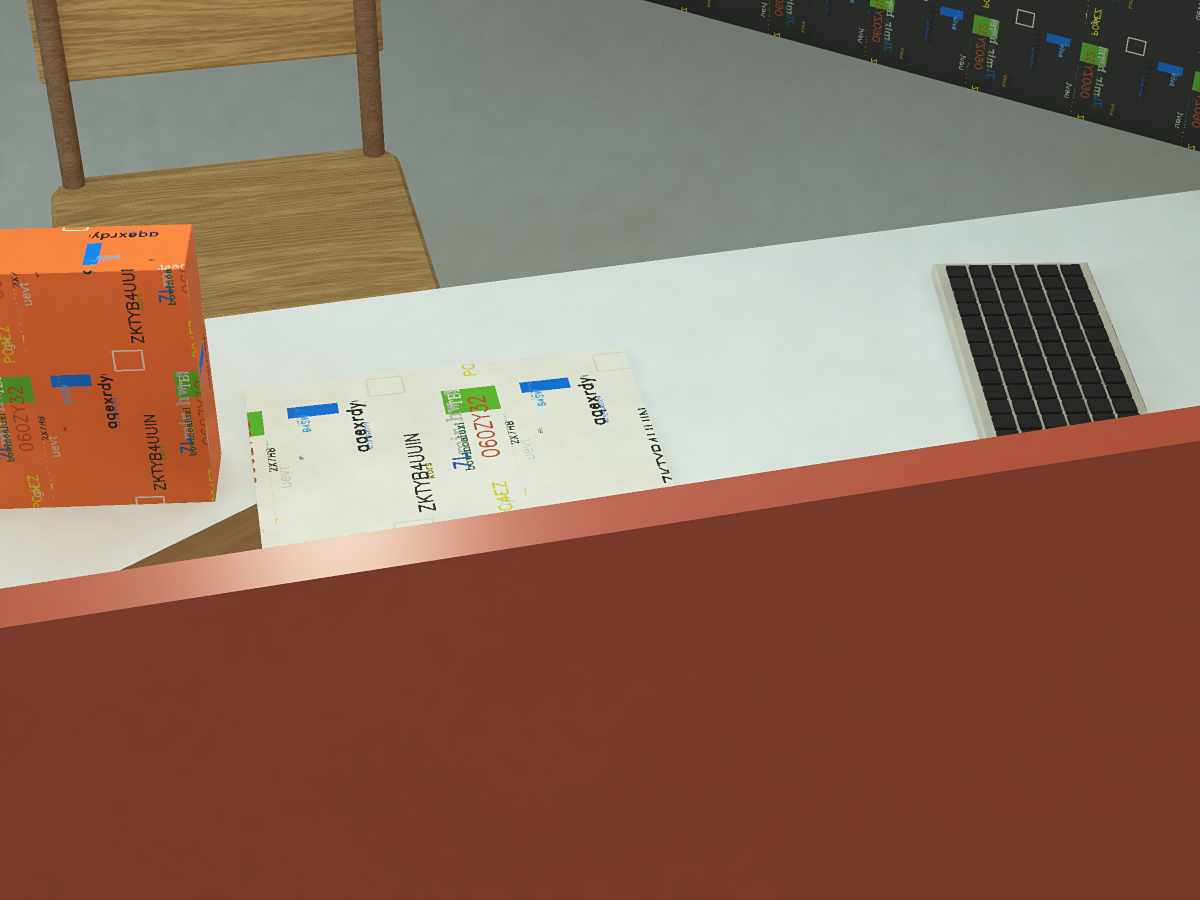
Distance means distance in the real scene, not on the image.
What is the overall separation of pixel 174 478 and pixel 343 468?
0.122 metres

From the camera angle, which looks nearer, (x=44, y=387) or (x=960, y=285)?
(x=44, y=387)

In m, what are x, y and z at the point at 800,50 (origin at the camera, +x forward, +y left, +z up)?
(3.965, -0.380, 0.758)

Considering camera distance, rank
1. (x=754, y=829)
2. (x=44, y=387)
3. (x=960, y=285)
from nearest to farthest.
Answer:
(x=754, y=829), (x=44, y=387), (x=960, y=285)

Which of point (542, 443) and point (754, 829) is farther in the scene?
point (542, 443)

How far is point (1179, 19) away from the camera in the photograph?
3557 mm

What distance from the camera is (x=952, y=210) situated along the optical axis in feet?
11.471

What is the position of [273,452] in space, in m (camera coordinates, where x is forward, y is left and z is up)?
(1.538, 0.240, -0.002)

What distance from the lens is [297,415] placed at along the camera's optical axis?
157.5cm

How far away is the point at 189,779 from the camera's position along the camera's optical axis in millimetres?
740

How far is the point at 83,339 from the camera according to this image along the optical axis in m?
1.405

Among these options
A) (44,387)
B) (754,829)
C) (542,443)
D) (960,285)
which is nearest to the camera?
(754,829)

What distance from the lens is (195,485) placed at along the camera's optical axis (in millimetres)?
1485

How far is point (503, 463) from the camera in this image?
5.018 ft

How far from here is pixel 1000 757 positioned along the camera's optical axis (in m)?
0.845

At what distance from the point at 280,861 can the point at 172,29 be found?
6.314 ft

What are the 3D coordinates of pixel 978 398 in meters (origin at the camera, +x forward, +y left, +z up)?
(1.581, -0.286, 0.039)

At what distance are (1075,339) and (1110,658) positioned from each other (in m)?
0.849

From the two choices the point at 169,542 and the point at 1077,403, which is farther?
the point at 1077,403

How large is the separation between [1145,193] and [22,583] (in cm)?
255.4

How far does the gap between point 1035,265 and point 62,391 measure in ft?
2.616

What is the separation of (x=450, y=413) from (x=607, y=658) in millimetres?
836

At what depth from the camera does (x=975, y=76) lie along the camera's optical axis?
3.826m
